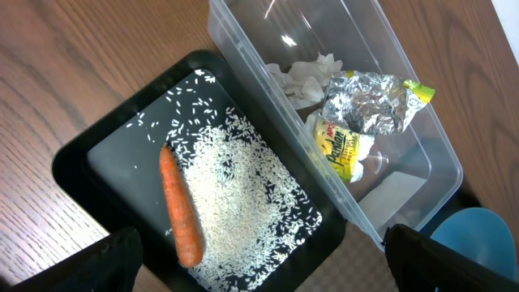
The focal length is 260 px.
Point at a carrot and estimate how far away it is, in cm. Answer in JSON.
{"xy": [181, 210], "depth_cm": 27.2}
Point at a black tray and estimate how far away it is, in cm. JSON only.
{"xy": [116, 203], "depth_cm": 27.5}
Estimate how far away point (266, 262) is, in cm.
32.8
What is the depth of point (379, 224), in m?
0.303
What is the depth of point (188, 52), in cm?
28.9
